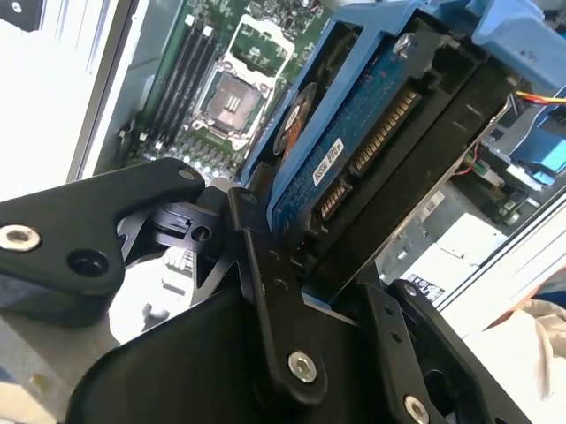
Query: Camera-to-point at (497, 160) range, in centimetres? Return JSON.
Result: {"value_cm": 35.6}
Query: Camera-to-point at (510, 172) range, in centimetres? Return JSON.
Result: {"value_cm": 33.3}
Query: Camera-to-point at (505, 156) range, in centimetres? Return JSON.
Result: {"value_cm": 33.2}
